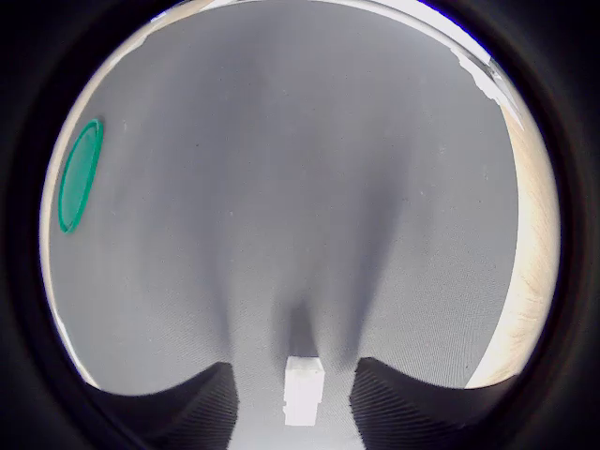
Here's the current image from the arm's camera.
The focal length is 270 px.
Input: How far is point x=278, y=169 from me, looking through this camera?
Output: 92mm.
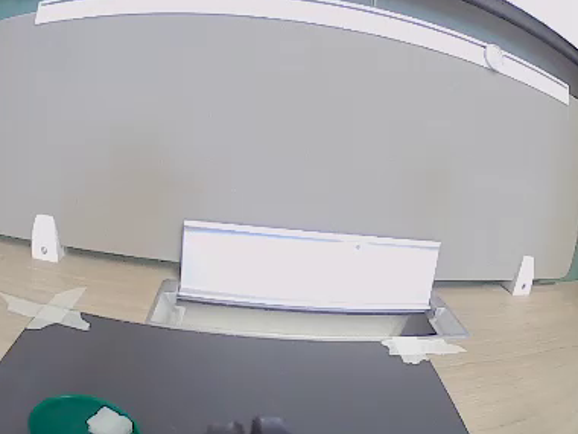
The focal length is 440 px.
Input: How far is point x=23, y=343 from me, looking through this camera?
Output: 300mm.
